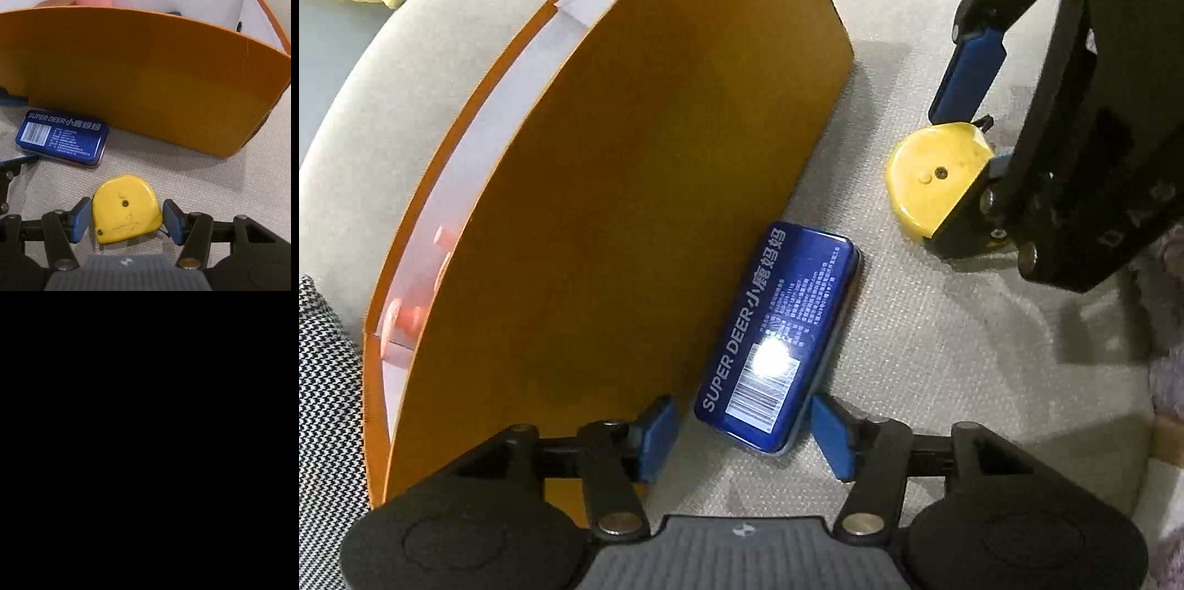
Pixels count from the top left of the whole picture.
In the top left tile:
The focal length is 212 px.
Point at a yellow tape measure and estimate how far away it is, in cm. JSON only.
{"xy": [127, 208], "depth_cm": 12.8}
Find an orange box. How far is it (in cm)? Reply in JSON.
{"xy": [131, 81], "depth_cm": 12.6}
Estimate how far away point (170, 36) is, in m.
0.089
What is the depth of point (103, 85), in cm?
13.7
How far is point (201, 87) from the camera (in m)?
0.111
